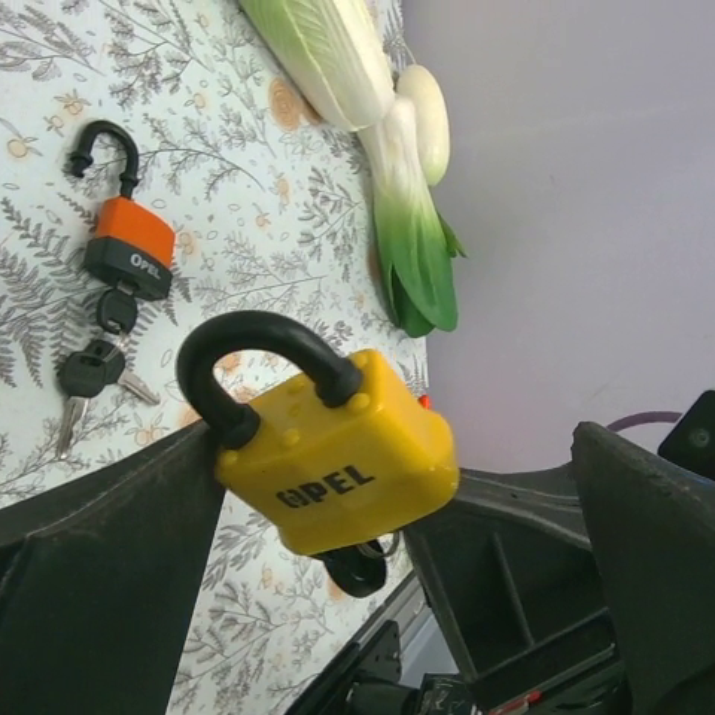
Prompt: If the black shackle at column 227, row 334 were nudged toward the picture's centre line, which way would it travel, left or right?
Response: Right.

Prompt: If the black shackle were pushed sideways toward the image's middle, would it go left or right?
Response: Right.

